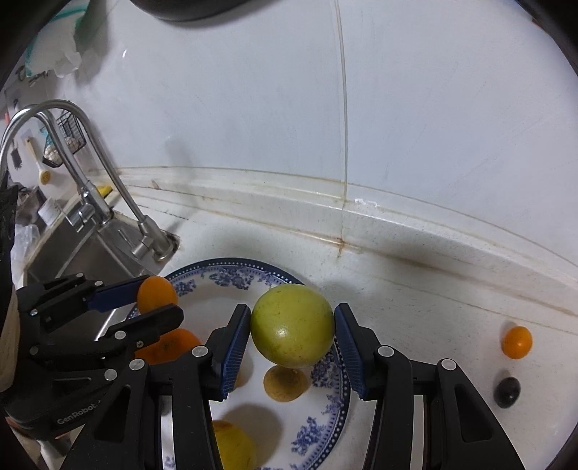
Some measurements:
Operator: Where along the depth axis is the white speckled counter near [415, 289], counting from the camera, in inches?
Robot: Depth: 7.0 inches.
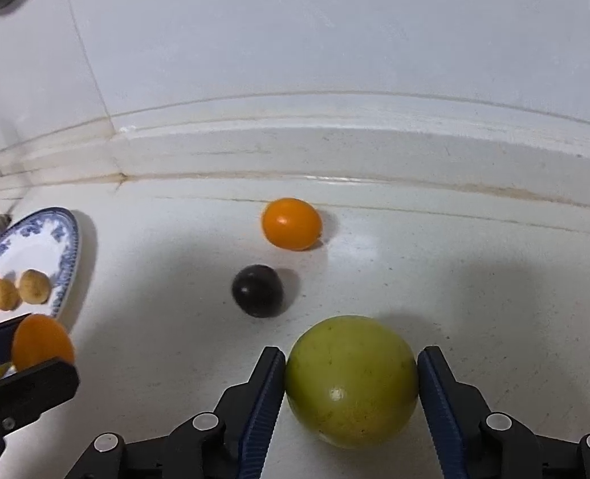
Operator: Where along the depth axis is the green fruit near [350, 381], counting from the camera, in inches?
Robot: Depth: 3.8 inches.
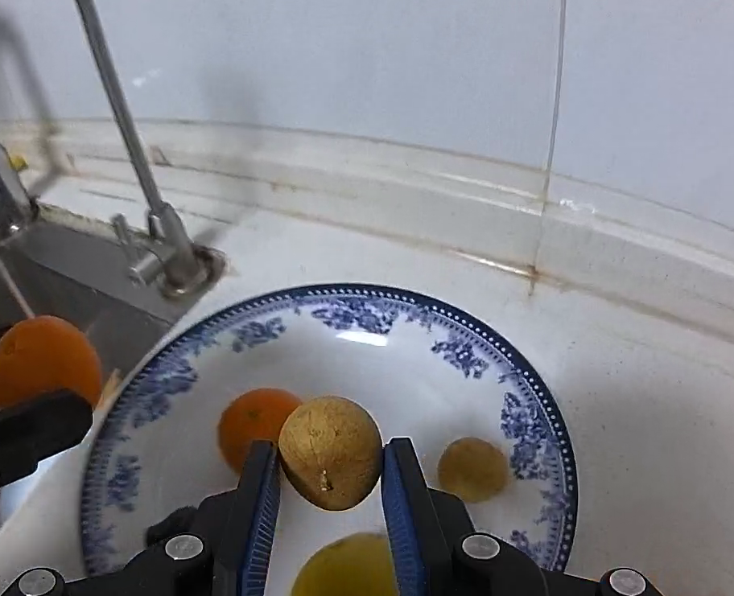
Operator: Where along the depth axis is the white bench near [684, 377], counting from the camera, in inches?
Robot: Depth: 9.0 inches.
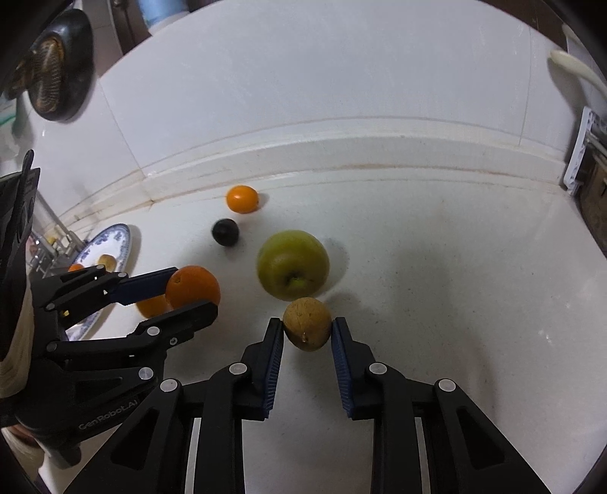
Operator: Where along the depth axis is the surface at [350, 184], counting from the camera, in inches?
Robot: Depth: 9.8 inches.
